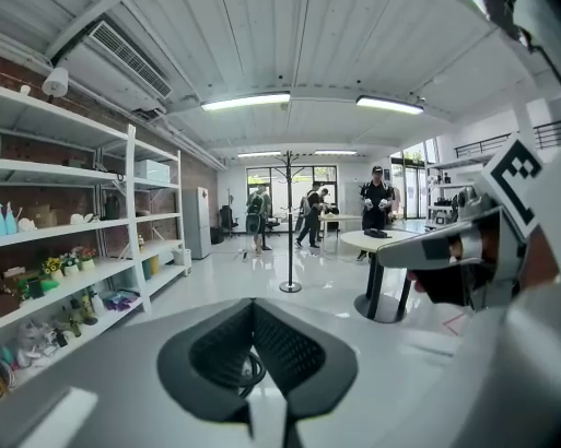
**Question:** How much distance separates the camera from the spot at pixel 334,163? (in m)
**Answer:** 5.512

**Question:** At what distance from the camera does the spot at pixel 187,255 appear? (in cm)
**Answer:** 221.6

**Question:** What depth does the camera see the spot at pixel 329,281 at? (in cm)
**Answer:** 216.3

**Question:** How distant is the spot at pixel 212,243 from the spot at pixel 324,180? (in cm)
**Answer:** 412.2

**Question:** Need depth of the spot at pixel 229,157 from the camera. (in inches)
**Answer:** 194.1

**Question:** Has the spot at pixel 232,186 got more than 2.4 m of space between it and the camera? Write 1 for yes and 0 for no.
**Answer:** 1

